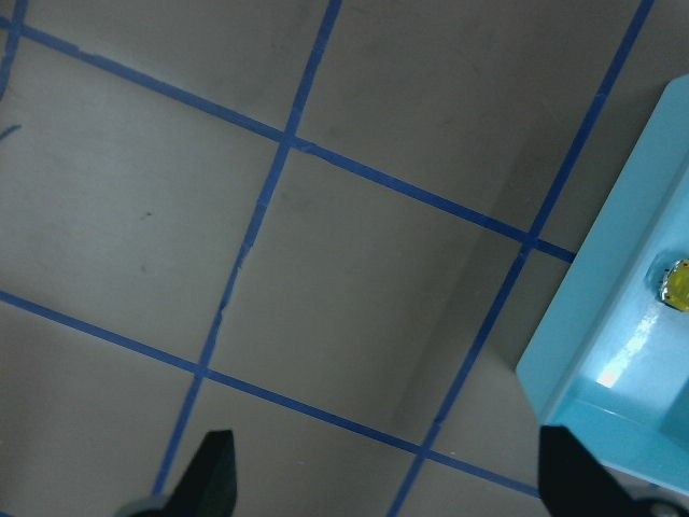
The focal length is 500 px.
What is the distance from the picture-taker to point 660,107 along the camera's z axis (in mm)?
419

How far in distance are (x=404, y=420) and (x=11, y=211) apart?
42.7cm

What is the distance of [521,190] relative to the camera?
1.473ft

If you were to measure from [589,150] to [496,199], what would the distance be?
0.090 m

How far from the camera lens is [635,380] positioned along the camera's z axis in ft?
1.603

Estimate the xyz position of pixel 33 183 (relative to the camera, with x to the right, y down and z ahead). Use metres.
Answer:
(-0.290, -0.065, 0.453)

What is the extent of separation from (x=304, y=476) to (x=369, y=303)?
0.204 m

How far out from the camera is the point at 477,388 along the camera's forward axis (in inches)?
19.55

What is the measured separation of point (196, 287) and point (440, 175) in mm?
252

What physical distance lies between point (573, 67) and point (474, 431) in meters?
0.357

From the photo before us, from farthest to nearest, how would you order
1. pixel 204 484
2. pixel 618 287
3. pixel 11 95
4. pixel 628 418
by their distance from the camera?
1. pixel 628 418
2. pixel 11 95
3. pixel 618 287
4. pixel 204 484

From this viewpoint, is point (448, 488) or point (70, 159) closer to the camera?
point (70, 159)

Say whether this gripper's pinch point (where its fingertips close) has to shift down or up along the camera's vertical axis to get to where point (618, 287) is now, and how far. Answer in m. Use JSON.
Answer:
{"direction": "up", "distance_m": 0.036}

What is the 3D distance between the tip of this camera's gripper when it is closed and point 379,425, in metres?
0.367

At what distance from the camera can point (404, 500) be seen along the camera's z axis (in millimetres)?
529

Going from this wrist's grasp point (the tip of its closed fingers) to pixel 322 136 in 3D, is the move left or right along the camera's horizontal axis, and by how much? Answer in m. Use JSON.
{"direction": "left", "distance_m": 0.036}

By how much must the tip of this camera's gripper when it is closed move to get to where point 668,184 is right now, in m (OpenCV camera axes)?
(0.219, -0.111, 0.200)

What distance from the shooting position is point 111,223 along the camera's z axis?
0.461 metres

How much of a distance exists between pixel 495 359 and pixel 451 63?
28.0cm

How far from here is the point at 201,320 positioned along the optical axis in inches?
19.01

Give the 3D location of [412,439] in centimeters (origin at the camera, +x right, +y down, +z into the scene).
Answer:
(6.3, 19.0, 51.1)

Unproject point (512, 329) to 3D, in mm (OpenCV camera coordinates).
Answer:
(157, 72, 481)

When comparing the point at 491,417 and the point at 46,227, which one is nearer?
the point at 46,227

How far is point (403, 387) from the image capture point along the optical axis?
1.631 ft

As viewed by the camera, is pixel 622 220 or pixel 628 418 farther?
pixel 628 418

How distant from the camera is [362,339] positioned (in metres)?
0.486

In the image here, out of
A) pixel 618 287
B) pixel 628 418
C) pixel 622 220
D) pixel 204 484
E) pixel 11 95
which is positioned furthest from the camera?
pixel 628 418
